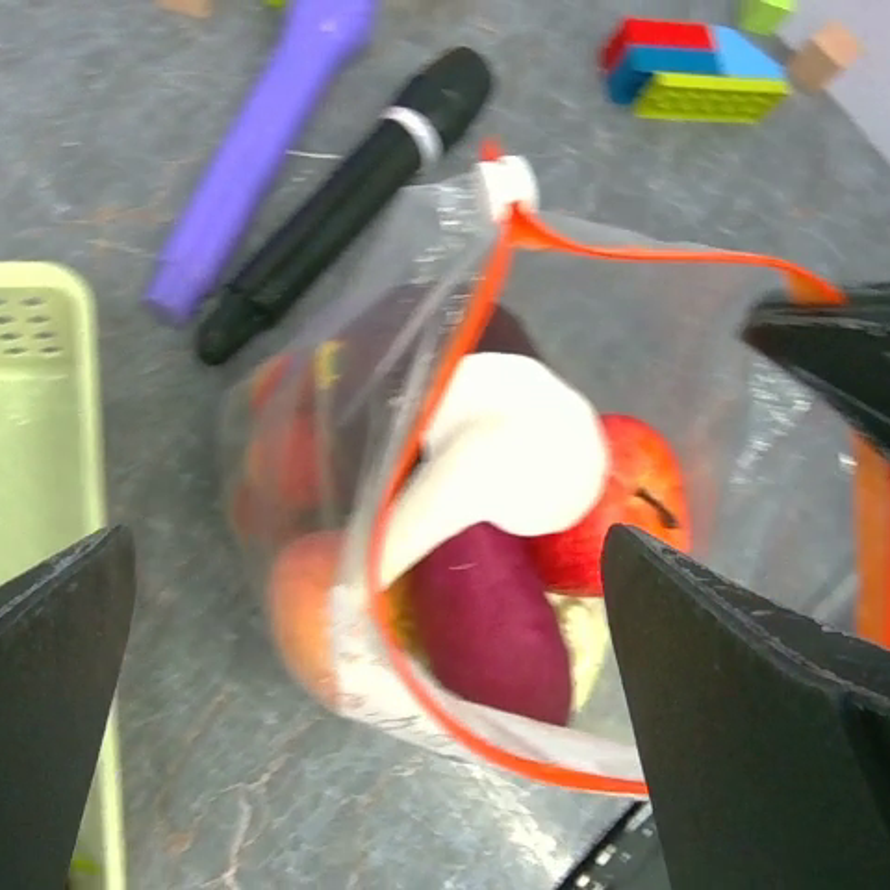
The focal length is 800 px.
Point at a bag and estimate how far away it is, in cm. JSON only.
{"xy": [549, 288], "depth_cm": 46.7}
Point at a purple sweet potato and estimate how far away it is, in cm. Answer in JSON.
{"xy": [484, 620], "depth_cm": 24.6}
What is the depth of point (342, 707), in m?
0.245
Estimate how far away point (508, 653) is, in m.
0.246
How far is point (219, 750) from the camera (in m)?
0.363
